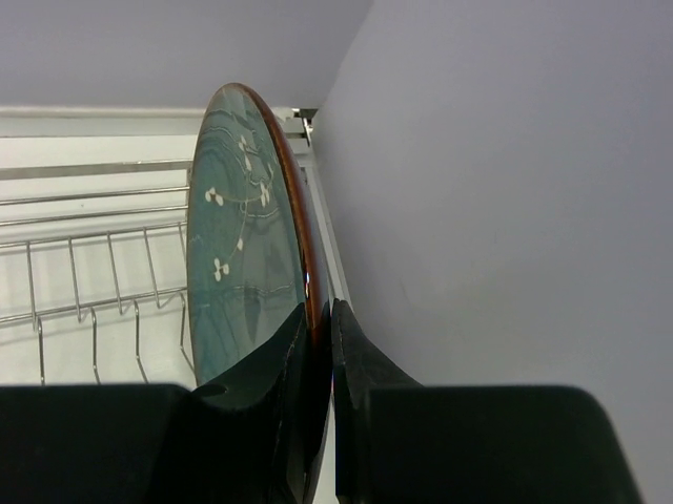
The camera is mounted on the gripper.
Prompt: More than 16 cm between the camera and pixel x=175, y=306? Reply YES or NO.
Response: YES

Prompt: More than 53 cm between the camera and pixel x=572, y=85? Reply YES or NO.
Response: NO

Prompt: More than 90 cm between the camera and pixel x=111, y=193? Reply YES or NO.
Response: NO

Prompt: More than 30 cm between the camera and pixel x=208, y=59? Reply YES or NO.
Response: YES

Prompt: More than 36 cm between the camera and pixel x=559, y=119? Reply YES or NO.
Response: NO

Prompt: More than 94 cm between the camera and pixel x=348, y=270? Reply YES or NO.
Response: NO

